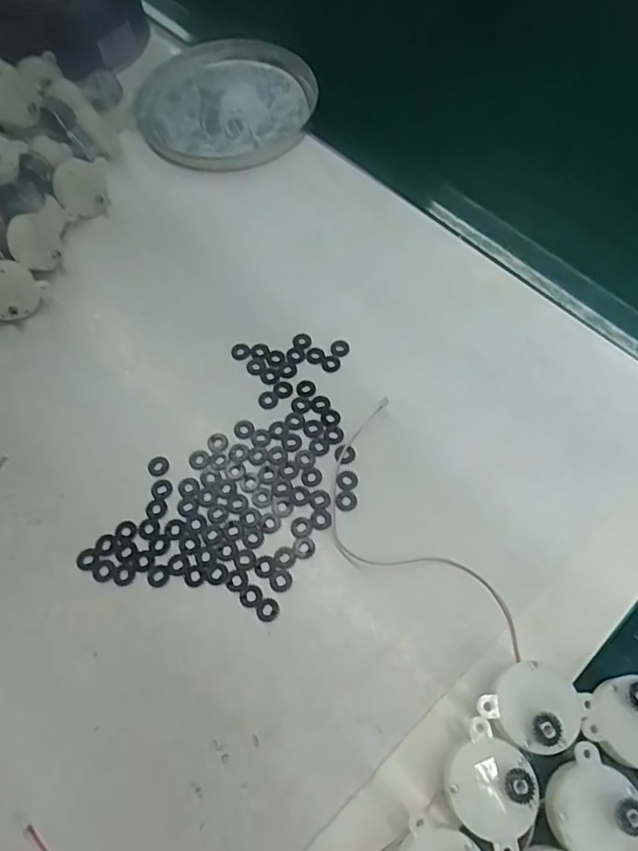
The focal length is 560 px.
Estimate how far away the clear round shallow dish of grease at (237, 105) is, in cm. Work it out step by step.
Edges: (133, 105), (316, 105)
Physical size ≈ 13.5 cm
Apparent size = 316 - 133 = 183 px
Depth = focal length · physical size / apparent size = 560 · 13.5 / 183 = 41.3 cm
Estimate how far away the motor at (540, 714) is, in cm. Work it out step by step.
Edges: (496, 679), (577, 739)
Physical size ≈ 4.0 cm
Apparent size = √((577 - 496)² + (739 - 679)²) = 101 px
Depth = focal length · physical size / apparent size = 560 · 4.0 / 101 = 22.2 cm
